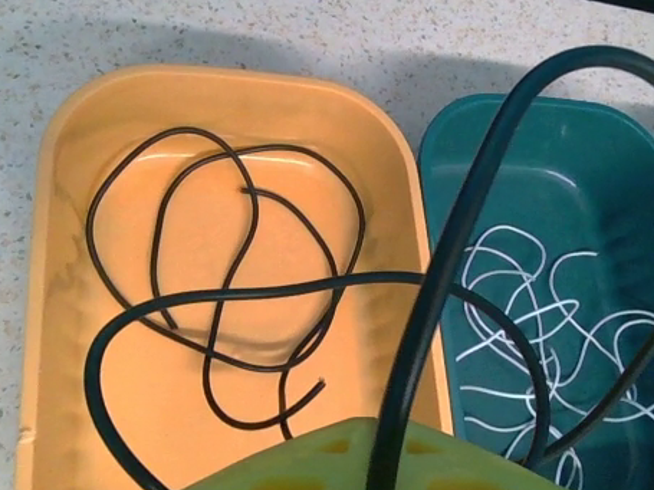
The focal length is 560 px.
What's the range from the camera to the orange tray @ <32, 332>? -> About 20.8 centimetres
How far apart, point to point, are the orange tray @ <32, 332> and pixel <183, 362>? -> About 8.2 centimetres
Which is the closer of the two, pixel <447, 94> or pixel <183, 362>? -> Pixel <183, 362>
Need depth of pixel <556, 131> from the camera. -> About 33.0 centimetres
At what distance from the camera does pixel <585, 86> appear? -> About 41.2 centimetres
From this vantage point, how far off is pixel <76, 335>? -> About 25.5 centimetres
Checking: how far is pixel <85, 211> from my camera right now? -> About 26.9 centimetres
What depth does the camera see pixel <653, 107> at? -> About 42.6 centimetres
